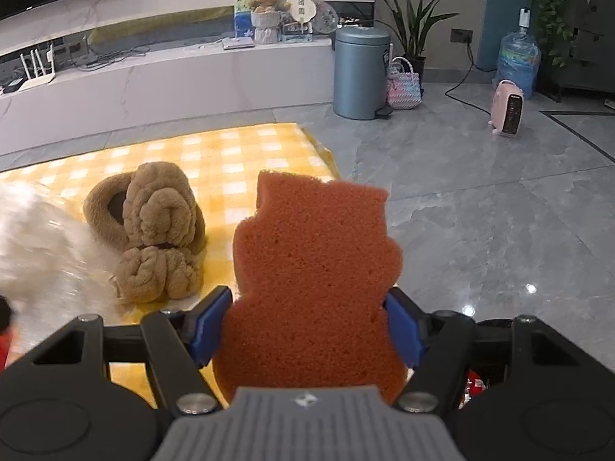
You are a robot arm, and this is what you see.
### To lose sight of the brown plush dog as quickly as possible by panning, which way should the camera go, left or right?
right

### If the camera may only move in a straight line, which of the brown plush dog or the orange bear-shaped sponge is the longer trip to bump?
the brown plush dog

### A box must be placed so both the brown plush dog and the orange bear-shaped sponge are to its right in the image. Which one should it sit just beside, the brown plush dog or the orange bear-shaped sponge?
the brown plush dog

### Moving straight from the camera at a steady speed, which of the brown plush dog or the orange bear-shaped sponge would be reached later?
the brown plush dog

